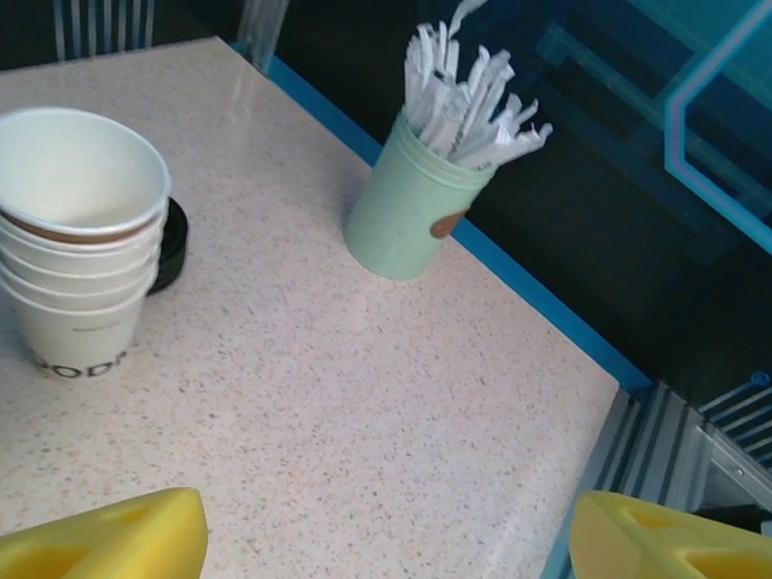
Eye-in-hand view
If the mint green cup at [407, 203] and the white cups at [69, 230] were slid sideways until both sat on one line of sight from the camera, which would be hidden behind the other, the mint green cup at [407, 203] or the white cups at [69, 230]?
=> The mint green cup.
If the arm on the image's right takes whichever of the two is further right, which does it take, the white cups at [69, 230] or the mint green cup at [407, 203]?
=> The mint green cup.
Which way should the gripper move sideways to back away from the white cups at [69, 230], left or right, from the camera's view?
=> Right.
To get the mint green cup at [407, 203] sharp after focusing on the white cups at [69, 230], would the focus have to move farther out?
=> Yes.
